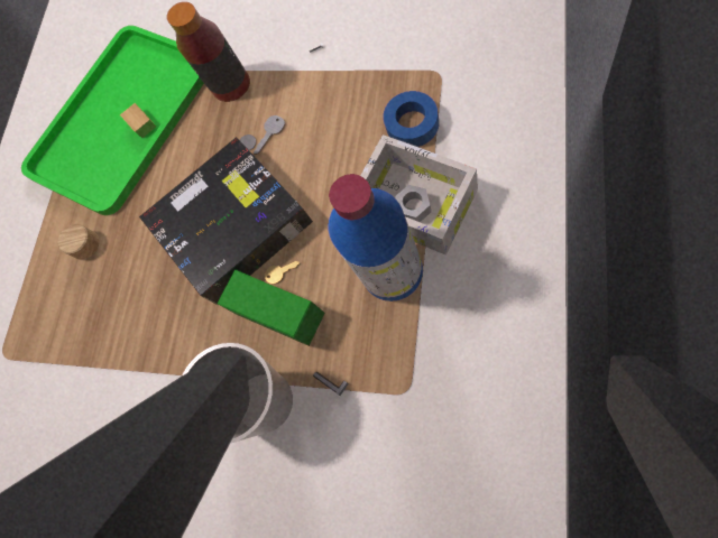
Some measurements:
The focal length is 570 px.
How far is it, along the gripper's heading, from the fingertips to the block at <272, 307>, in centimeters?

37.0 cm

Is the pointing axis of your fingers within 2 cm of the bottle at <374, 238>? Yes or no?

no

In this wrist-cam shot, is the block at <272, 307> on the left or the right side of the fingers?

left

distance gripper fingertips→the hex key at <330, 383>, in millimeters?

422 mm

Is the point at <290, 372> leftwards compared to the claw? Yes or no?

yes

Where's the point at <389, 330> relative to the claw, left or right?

left

